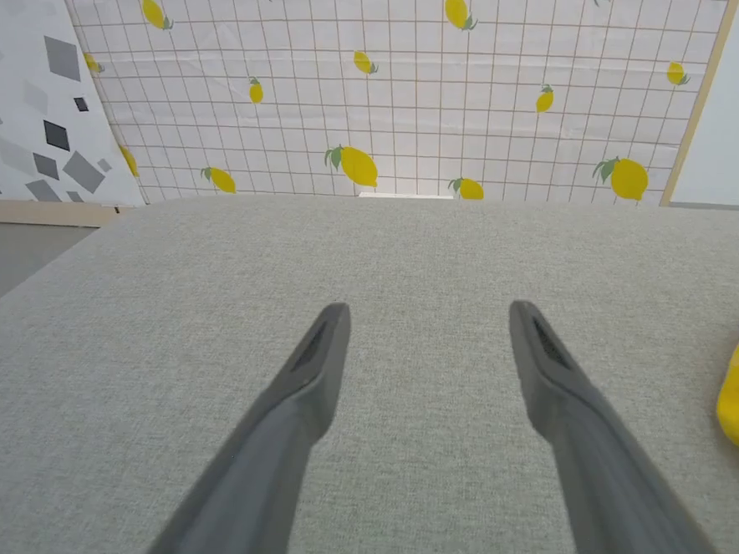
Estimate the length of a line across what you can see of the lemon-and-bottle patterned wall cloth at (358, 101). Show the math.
True span: about 124.1 cm
Endpoints: (103, 101), (695, 101)
Apparent span = 695 - 103 = 592 px
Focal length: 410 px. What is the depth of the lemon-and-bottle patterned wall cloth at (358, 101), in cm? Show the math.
Distance = focal length * true span / apparent span = 410 * 124.1 / 592 = 85.9 cm
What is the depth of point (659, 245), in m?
0.326
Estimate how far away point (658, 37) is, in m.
0.715
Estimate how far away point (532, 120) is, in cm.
82.3
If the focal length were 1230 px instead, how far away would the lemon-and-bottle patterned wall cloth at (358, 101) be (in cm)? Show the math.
Distance = focal length * true span / apparent span = 1230 * 124.1 / 592 = 257.8 cm
